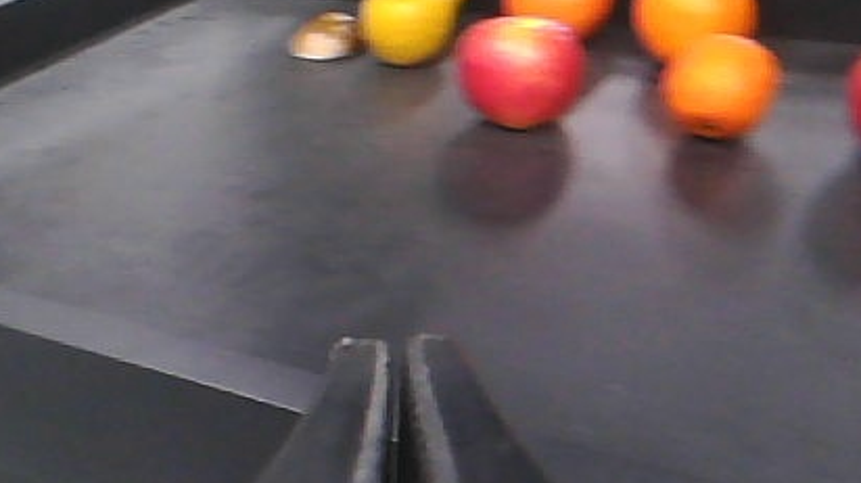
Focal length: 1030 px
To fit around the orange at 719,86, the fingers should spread 80mm.
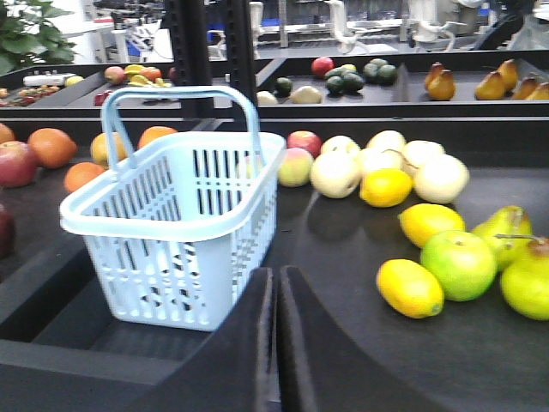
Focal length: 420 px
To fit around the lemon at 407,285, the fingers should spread 78mm.
